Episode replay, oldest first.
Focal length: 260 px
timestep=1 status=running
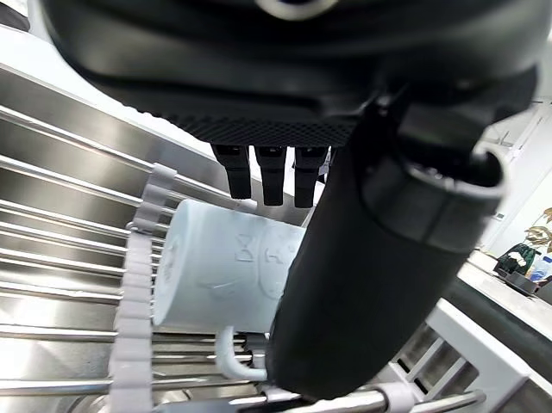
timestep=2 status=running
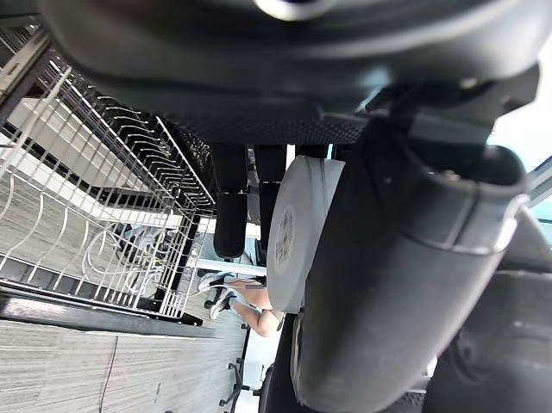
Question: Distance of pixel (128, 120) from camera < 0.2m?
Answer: No.

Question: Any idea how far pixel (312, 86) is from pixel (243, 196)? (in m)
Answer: About 0.106m, straight-line.

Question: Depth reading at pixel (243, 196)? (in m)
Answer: 0.147m or so.

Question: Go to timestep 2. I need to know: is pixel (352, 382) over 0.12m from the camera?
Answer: No.

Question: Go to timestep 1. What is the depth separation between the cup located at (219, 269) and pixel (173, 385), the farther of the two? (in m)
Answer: It's 0.037m deeper.

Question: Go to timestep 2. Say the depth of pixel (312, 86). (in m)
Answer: Close to 0.045m.

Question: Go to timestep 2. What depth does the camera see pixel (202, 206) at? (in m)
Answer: Its depth is about 0.737m.

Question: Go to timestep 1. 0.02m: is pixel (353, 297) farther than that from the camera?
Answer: Yes.

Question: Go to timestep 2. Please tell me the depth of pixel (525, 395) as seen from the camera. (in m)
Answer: The depth is 0.075m.

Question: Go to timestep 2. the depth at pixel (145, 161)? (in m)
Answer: Around 0.560m.

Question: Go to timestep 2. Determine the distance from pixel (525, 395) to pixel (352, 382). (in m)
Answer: That's roughly 0.059m.

